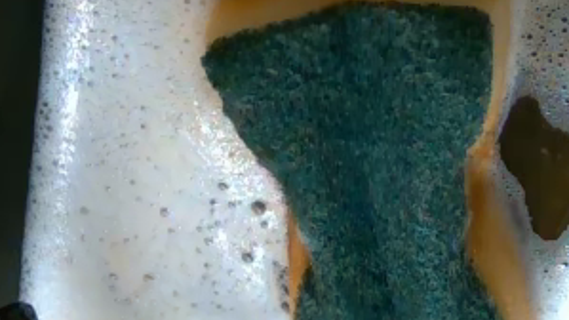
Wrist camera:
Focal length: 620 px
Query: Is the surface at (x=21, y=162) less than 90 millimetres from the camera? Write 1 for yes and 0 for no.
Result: 0
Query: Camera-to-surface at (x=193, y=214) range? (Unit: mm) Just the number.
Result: 155
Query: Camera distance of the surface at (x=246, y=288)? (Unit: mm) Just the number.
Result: 163
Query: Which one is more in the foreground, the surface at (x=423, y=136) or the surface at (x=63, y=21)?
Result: surface at (x=423, y=136)
